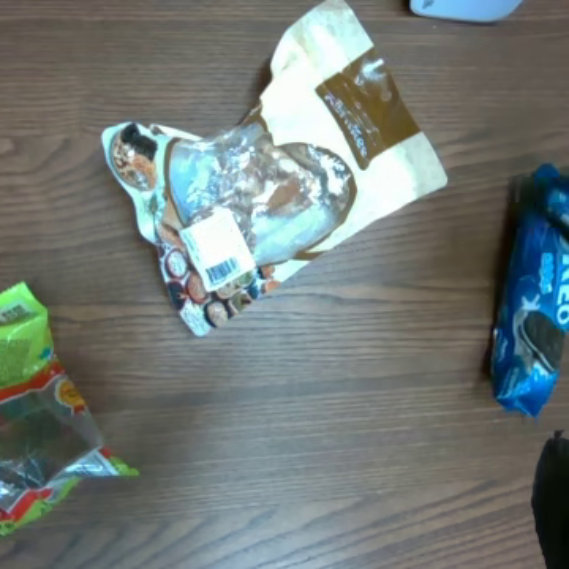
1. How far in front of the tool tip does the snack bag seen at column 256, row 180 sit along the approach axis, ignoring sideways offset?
Approx. 26.8 cm
